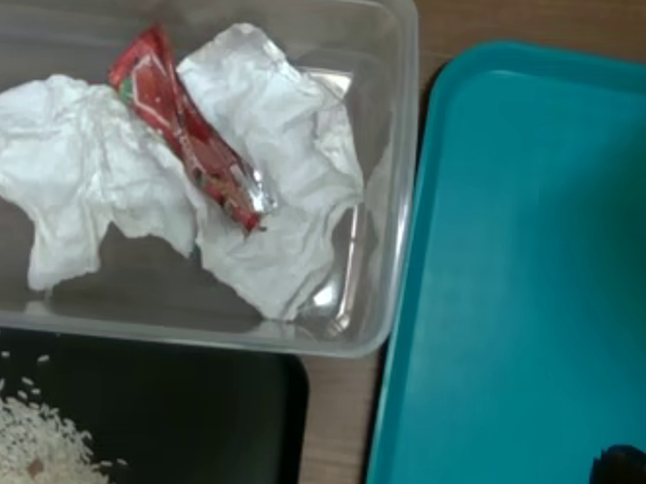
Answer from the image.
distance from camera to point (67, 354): 0.38 meters
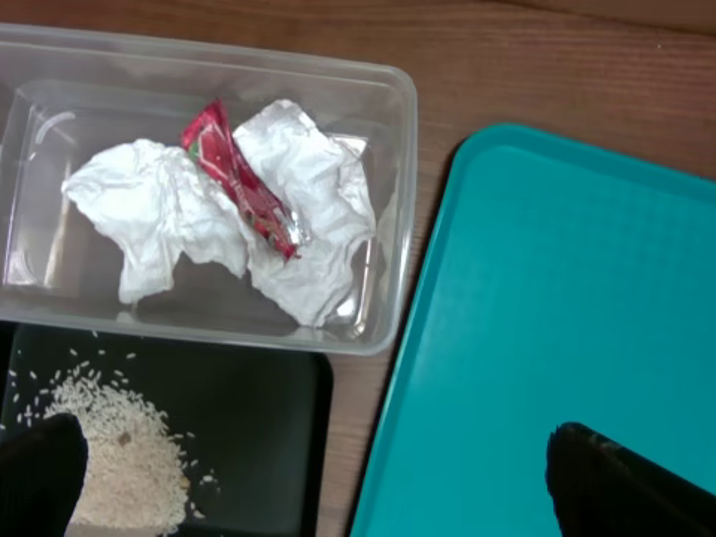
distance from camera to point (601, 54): 0.44 meters
